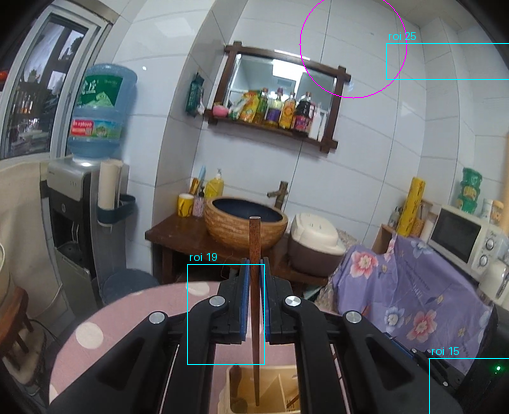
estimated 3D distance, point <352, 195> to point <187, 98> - 106.6 cm
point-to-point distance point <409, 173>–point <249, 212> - 113.8 cm
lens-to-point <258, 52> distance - 86.0 cm
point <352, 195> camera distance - 110.0 cm
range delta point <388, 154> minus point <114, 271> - 25.5 cm
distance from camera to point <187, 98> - 74.7 cm
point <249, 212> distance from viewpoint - 102.6 cm
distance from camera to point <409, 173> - 102.3 cm
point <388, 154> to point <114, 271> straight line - 171.3 cm
